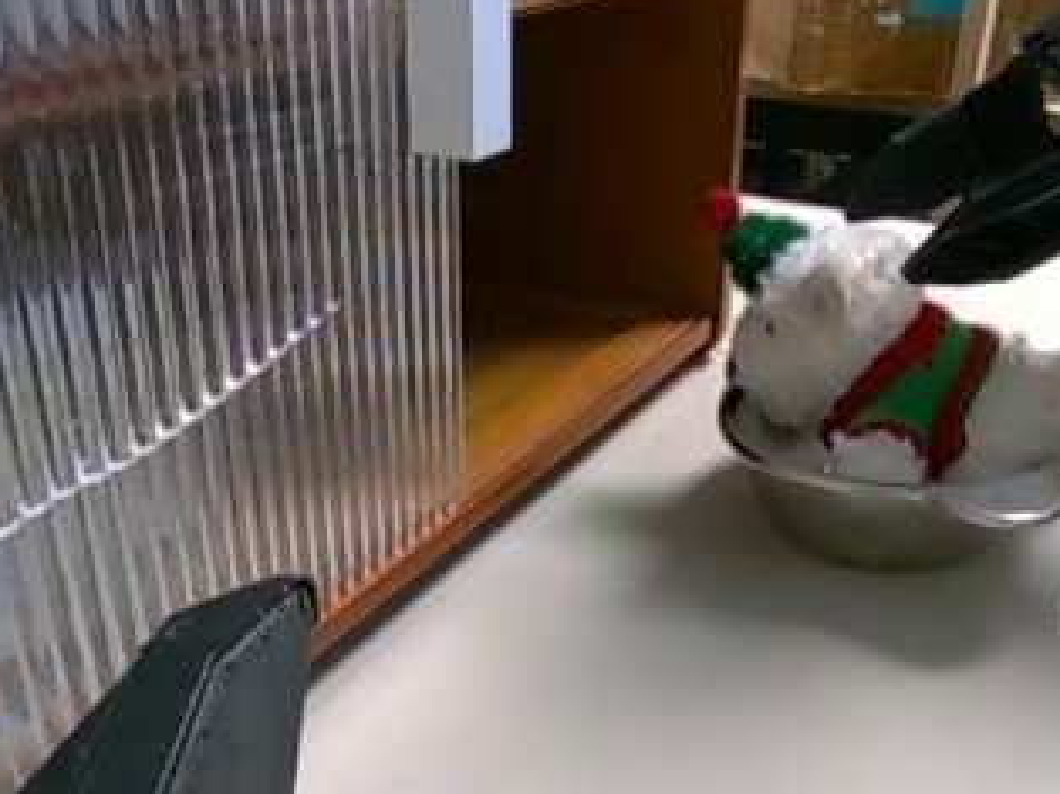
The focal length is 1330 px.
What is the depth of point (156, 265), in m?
0.284
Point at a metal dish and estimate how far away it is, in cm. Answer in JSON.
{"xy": [859, 522], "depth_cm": 40.6}
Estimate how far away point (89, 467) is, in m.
0.279
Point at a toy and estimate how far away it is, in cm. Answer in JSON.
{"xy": [913, 393], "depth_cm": 42.7}
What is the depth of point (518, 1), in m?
0.395
